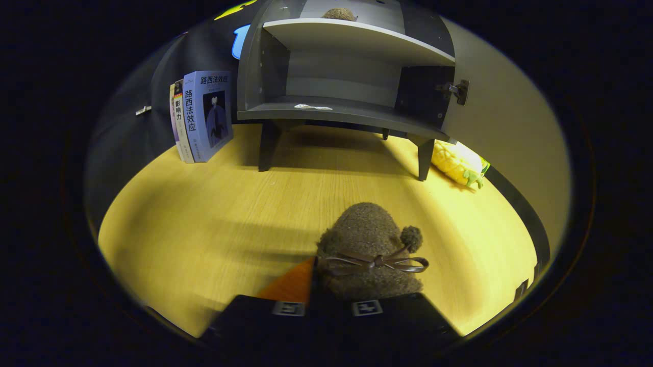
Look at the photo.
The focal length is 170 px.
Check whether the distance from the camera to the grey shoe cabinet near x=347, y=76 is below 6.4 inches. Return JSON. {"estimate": false}
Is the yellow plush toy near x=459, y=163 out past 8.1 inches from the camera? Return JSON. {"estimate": true}
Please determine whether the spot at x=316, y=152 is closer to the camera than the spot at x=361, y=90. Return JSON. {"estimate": true}
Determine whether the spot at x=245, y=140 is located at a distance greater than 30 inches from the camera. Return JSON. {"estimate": false}
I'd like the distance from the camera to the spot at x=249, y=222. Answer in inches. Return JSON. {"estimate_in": 7.3}
